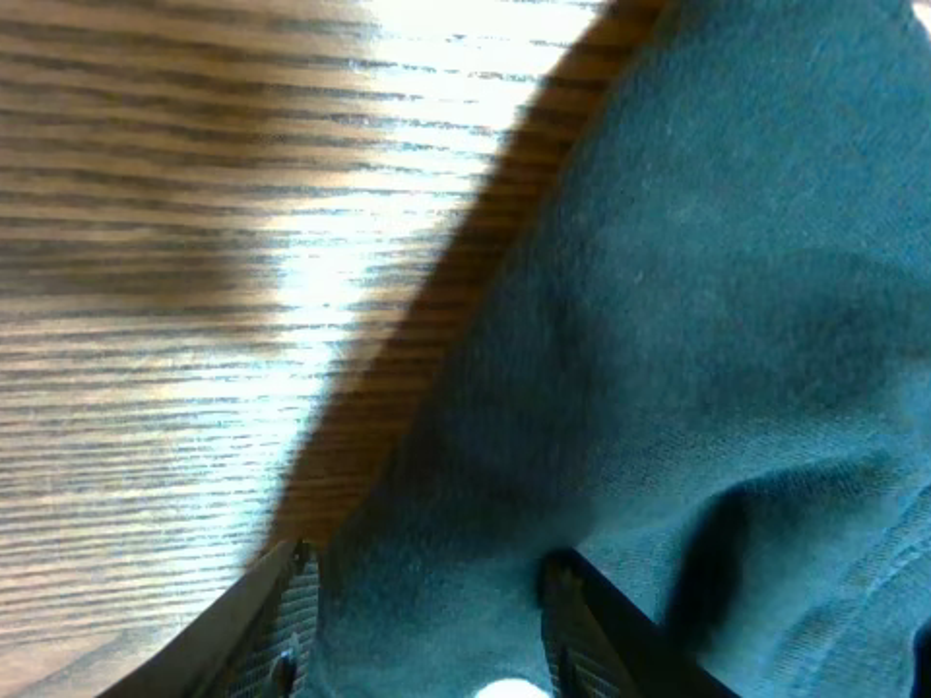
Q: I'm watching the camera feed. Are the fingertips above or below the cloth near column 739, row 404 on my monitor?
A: below
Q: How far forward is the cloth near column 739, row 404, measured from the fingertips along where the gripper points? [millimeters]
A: about 34 mm
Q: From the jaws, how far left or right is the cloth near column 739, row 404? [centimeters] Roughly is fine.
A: right 6 cm
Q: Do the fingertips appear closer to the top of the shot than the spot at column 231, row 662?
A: yes
